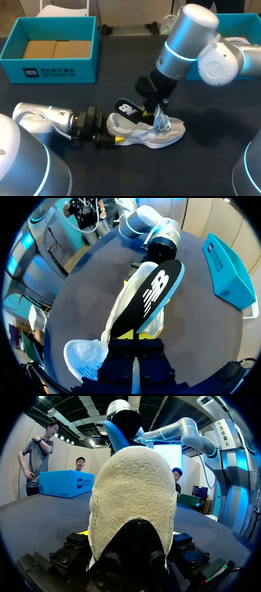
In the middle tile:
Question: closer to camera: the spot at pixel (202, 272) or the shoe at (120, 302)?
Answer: the shoe at (120, 302)

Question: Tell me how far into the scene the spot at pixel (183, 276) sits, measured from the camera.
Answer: 27.1 cm

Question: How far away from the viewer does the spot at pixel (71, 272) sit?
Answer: 30.8 cm

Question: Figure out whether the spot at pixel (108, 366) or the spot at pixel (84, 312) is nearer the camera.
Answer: the spot at pixel (108, 366)

